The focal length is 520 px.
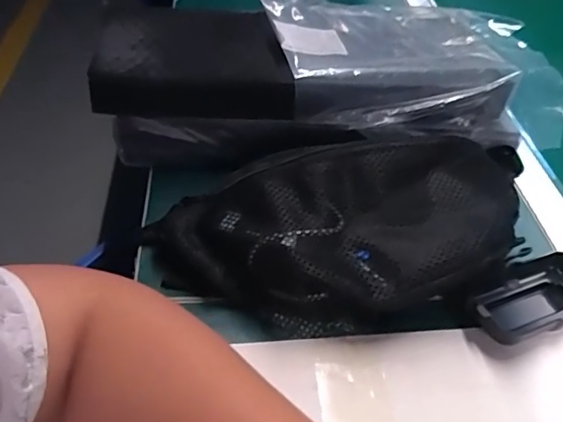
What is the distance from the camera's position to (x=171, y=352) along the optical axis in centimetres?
28.1

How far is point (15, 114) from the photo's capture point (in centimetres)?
151.8

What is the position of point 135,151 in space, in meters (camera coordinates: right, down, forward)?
(-0.127, -0.052, 0.457)

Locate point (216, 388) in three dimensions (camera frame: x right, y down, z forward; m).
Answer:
(-0.034, 0.091, 0.270)

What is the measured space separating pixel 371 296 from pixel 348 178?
9.0 cm

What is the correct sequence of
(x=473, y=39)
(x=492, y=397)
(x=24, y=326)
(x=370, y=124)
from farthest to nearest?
1. (x=473, y=39)
2. (x=370, y=124)
3. (x=492, y=397)
4. (x=24, y=326)

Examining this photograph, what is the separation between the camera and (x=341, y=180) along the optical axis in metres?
0.382

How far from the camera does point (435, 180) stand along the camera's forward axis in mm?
393

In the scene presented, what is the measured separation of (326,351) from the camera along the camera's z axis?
0.353 metres

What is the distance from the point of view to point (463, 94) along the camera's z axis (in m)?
0.446

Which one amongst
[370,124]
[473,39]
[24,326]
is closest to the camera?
[24,326]

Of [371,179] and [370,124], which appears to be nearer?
[371,179]

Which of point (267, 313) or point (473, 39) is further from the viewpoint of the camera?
point (473, 39)

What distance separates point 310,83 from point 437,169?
0.121 metres

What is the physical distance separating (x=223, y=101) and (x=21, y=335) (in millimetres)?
242

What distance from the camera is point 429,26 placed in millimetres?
543

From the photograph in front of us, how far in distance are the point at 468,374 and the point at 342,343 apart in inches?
3.39

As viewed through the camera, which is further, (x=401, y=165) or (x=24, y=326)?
(x=401, y=165)

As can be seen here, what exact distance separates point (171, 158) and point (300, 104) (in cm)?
12.3

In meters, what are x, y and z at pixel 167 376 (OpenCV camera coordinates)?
(-0.059, 0.086, 0.272)

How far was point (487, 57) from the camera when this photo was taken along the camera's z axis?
18.02 inches

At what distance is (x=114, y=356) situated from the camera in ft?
0.901

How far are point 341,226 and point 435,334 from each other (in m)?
0.103
